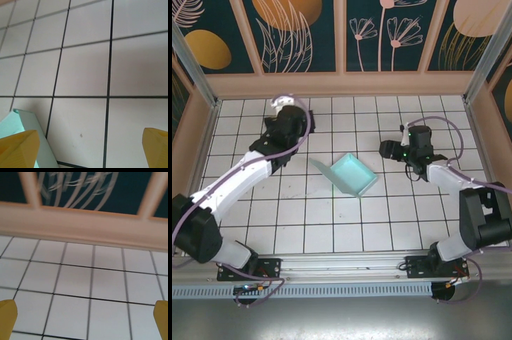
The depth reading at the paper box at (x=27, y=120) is 8.5 inches.
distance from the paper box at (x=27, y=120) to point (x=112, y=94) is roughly 5.4 inches
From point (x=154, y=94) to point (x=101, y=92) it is 2.9 inches.
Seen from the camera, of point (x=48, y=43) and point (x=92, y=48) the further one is point (x=48, y=43).
